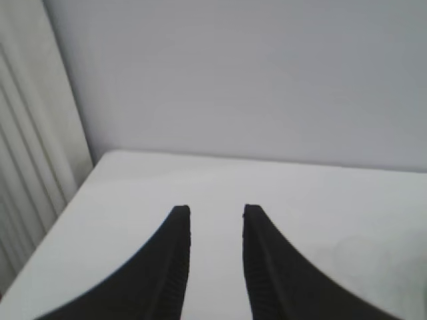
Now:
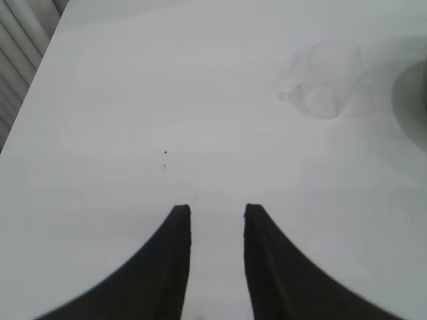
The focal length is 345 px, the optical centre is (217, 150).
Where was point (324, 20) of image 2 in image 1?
[348, 206]
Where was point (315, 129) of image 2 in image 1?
out of view
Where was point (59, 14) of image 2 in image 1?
[93, 165]
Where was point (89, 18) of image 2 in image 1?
[120, 179]
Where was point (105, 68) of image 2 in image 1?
[125, 234]
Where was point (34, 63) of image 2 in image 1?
[57, 211]
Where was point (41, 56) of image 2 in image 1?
[65, 204]
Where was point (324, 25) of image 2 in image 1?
[348, 212]
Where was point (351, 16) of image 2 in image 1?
[376, 205]
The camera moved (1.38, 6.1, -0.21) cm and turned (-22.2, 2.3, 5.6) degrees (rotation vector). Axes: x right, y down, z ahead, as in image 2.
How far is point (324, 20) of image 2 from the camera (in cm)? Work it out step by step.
Match in image 1: (348, 206)
Lens distortion: small
Without the rotation = (348, 206) rotated by (22.2, -2.3, -5.6) degrees = (333, 58)
Disparity in y = 58 - 20 = 38 px
Pixels from centre = 58 - 150 = -92 px
Depth = (focal length * move down - pixels from centre * move ahead) / disparity = (345 * 6.1 - (-92) * (-0.21)) / 38 = (2104.5 - 19.32) / 38 = 2085.18 / 38 = 54.9 cm
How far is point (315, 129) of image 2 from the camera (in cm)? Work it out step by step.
Match in image 1: out of view, so can't triangulate
Depth ≈ 43.3 cm
